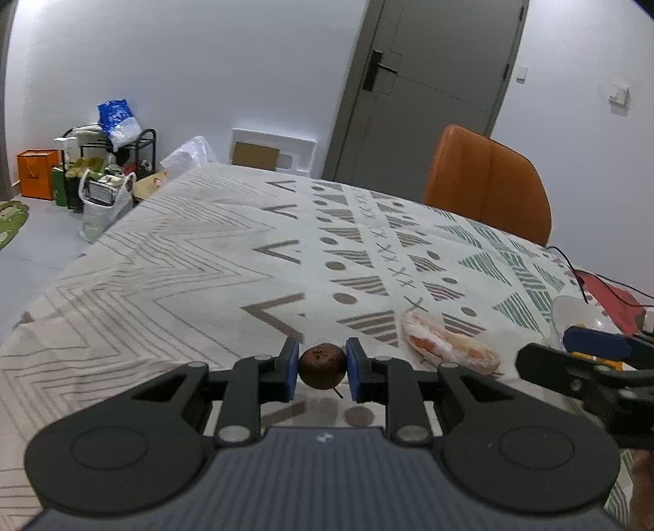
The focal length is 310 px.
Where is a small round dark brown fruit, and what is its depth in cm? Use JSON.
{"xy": [323, 364], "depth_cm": 12.5}
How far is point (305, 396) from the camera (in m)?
0.17
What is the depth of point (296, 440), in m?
0.06
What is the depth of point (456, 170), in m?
0.65
